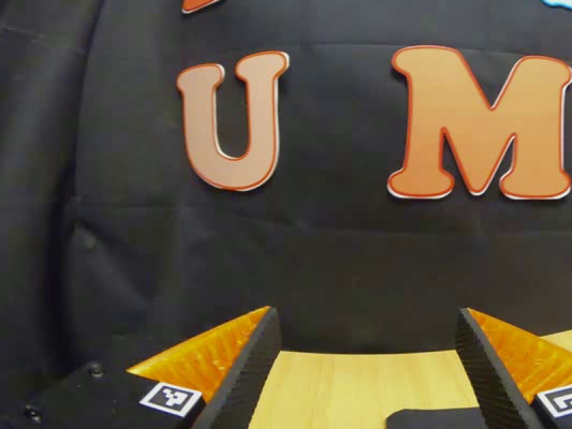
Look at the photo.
- How far does the camera sit from the point at column 406, row 327? [cm] Answer in a sentence.
- The scene depth at the point at column 406, row 327 is 58.3cm.
- The point at column 528, row 151 and the point at column 217, row 42: which is further from the camera? Answer in a sentence.
- Comparing how far the point at column 528, row 151 and the point at column 217, row 42 are from the camera, the farther is the point at column 217, row 42.
- The point at column 217, row 42 is how far from the point at column 559, row 264? [cm] Answer in a sentence.
- The point at column 217, row 42 lies at a distance from the point at column 559, row 264 of about 79.1cm.
- What's the range from the camera to the point at column 355, row 365? [cm] Answer in a sentence.
- The camera sees the point at column 355, row 365 at a depth of 57.2cm.
- I want to know how far the point at column 418, row 180 is from the camera. [cm] Answer in a sentence.
- The distance between the lens and the point at column 418, row 180 is 50.8cm.
